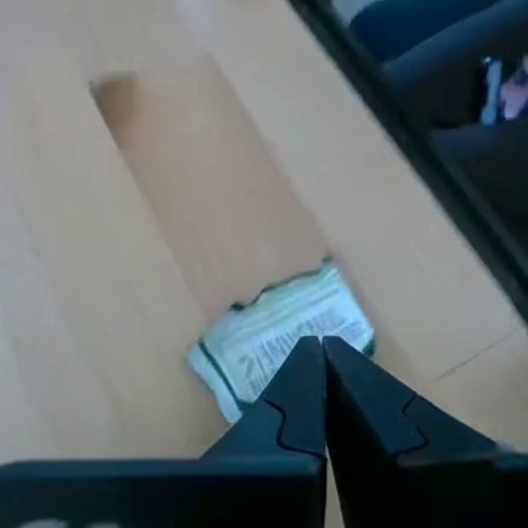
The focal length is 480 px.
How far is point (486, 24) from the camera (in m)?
0.52
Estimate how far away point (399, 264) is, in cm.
14.7
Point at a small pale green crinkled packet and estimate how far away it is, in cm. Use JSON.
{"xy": [305, 307], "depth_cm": 12.7}
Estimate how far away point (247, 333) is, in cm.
12.2
